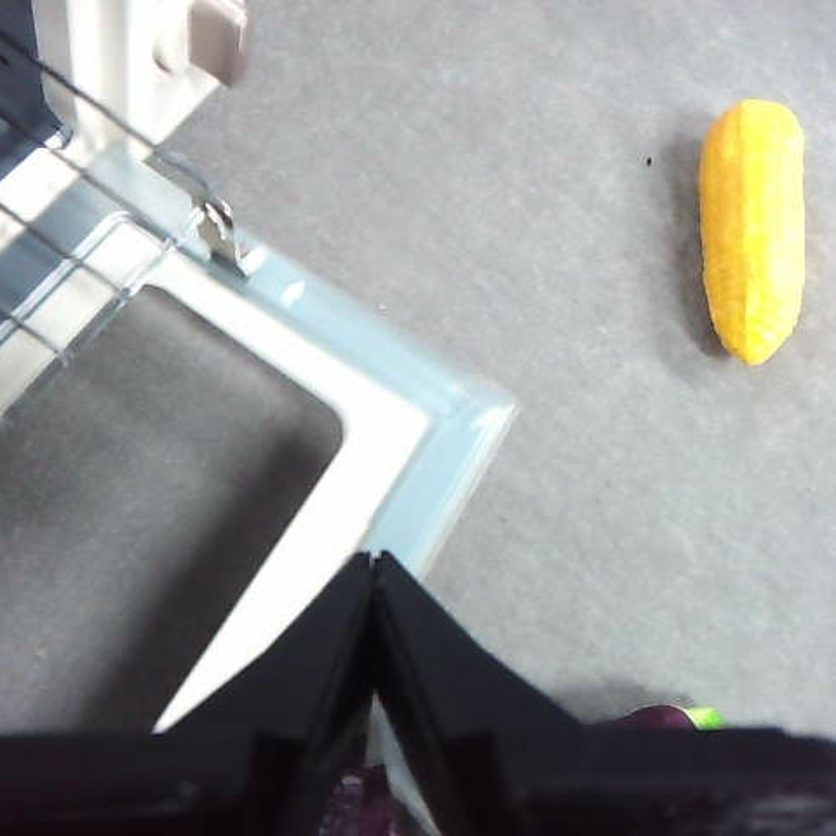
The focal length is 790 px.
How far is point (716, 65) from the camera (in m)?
0.429
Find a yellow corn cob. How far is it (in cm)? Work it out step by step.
Pixel: (755, 229)
Edge pixels: (749, 98), (755, 364)
Apparent size = sqrt((755 - 749)**2 + (364 - 98)**2) = 266 px
True size ~ 12.9 cm
Distance = focal length * true size / apparent size = 790 * 12.9 / 266 = 38.3 cm
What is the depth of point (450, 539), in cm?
30.4
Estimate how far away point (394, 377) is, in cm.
27.3
